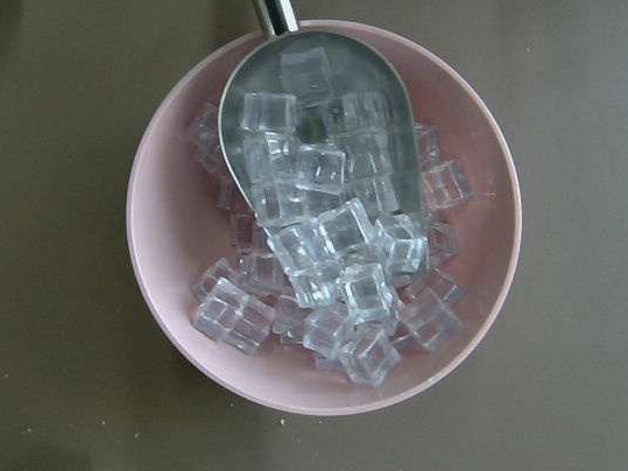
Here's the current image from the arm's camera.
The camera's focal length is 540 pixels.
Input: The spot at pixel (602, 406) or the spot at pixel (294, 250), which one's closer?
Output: the spot at pixel (294, 250)
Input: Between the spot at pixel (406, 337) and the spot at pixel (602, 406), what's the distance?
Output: approximately 0.168 meters
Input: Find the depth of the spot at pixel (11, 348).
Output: approximately 0.366 meters
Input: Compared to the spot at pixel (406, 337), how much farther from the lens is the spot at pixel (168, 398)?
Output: approximately 0.067 meters
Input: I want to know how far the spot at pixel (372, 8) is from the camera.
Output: approximately 0.377 meters
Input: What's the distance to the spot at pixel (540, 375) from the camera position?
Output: approximately 0.367 meters
